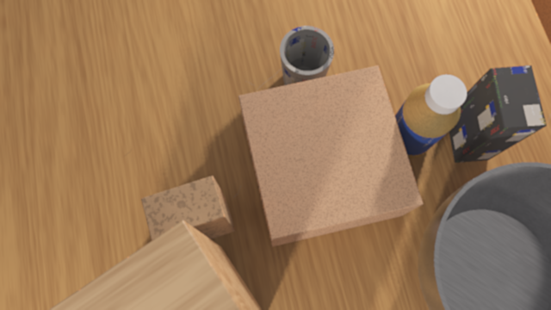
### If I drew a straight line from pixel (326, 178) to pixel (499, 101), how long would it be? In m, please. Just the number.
0.16

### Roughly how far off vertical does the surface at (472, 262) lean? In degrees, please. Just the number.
90

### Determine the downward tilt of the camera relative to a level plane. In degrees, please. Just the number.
74

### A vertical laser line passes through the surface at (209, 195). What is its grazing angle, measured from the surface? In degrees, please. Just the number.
90

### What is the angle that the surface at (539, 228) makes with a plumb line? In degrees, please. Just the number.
24

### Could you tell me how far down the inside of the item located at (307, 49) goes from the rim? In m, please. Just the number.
0.07

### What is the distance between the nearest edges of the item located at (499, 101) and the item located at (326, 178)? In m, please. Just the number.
0.07

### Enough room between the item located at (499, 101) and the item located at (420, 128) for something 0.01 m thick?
Yes.

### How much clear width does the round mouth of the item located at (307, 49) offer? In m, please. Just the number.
0.04

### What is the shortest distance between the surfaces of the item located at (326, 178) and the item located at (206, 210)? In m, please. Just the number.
0.03

